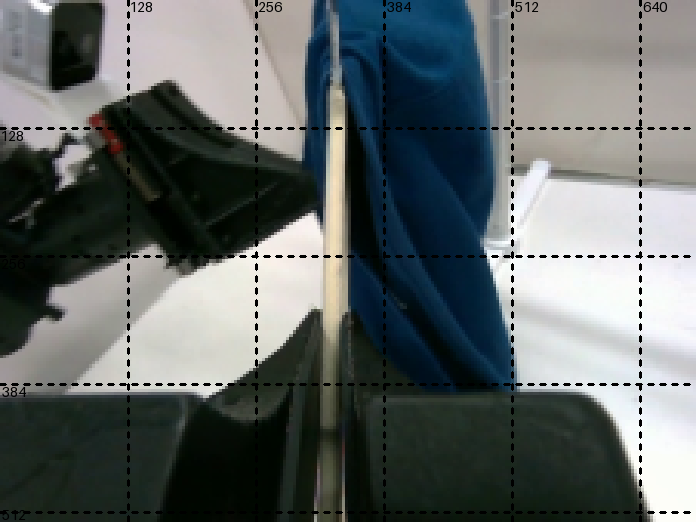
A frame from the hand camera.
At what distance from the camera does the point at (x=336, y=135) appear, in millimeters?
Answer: 152 mm
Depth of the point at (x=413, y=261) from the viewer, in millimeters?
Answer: 177 mm
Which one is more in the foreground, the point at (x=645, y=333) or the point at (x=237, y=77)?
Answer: the point at (x=645, y=333)
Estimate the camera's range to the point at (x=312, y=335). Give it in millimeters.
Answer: 118 mm
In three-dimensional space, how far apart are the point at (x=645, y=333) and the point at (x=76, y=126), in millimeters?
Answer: 565 mm
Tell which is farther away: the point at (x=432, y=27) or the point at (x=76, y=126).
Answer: the point at (x=76, y=126)
